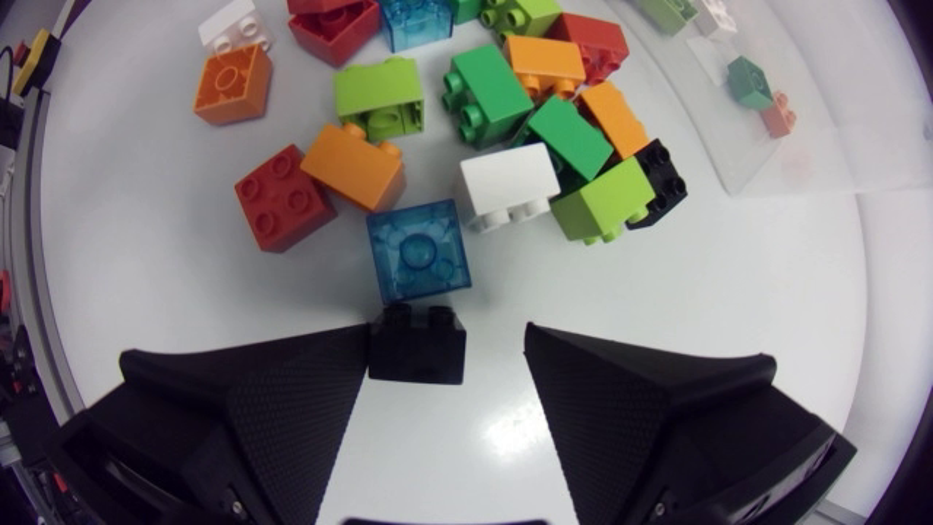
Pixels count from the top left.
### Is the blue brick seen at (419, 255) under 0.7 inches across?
No.

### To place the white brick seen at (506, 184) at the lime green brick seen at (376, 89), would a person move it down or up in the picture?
Up.

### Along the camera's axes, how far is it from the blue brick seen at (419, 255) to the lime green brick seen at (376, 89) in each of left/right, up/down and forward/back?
Left 0.6 inches / up 2.3 inches / back 0.3 inches.

